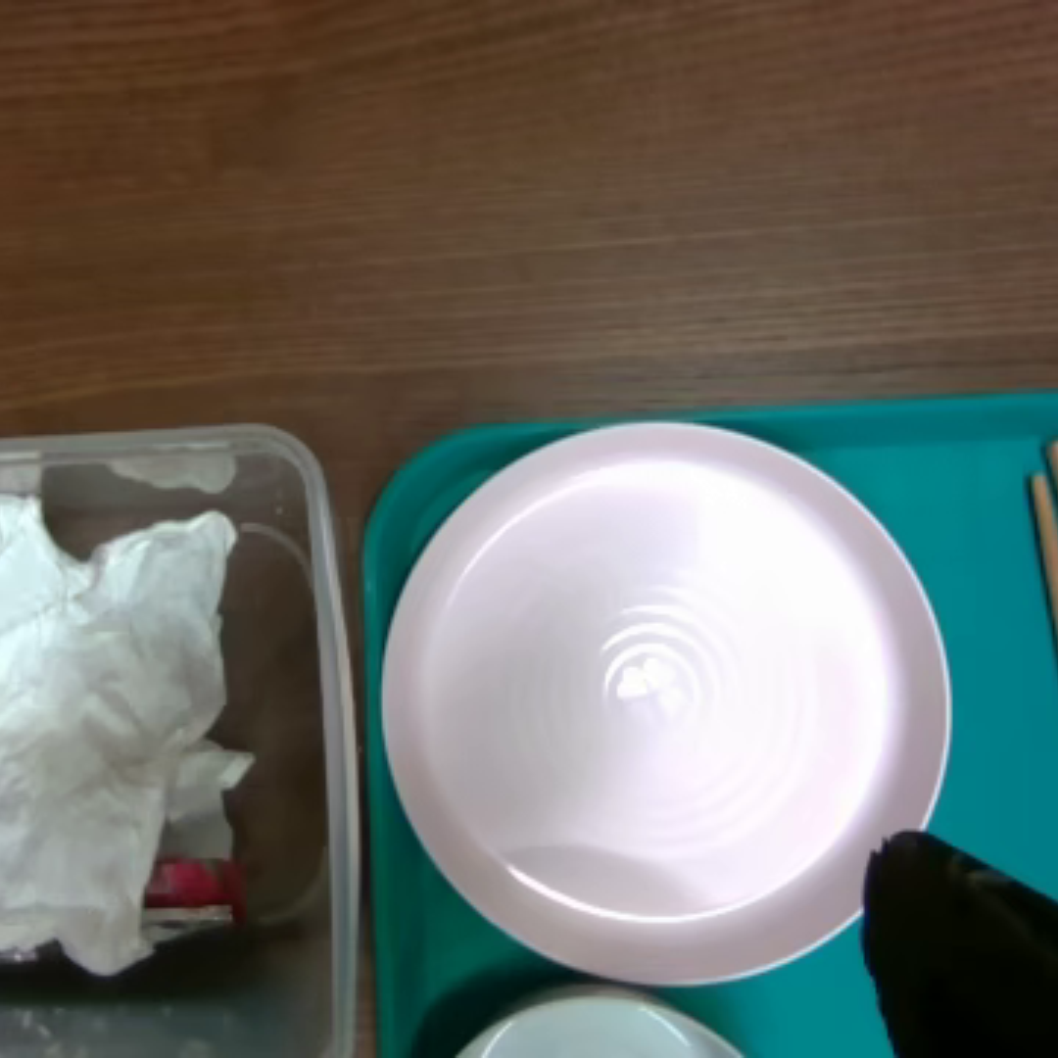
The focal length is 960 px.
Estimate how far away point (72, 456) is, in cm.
27.7
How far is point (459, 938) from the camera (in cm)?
34.3
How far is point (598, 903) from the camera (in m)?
0.331
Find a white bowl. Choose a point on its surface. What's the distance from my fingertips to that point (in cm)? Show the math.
Where the fingertips would meet: pixel (404, 870), depth ≈ 9.5 cm
White bowl: pixel (668, 662), depth ≈ 33.8 cm
Forward = object depth − fingertip depth = 33.8 − 9.5 = 24.3 cm
Right of the fingertips ≈ 9.1 cm
Down from the fingertips ≈ 1.2 cm
Straight-line distance = √(forward² + right² + down²) = √(24.3² + 9.1² + 1.2²) = 26.0 cm
